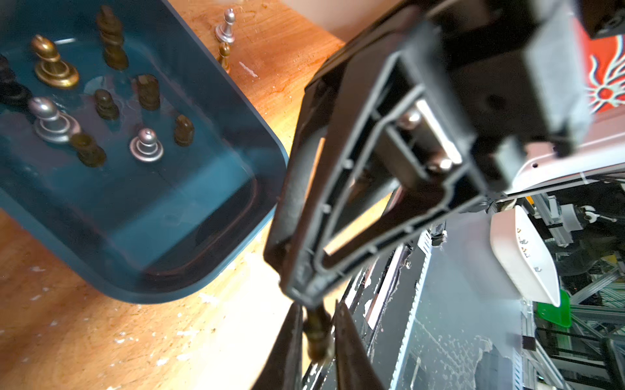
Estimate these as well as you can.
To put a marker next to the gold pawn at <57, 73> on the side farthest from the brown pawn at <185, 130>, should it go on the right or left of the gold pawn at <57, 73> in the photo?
left
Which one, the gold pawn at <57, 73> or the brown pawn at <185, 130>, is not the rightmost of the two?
the gold pawn
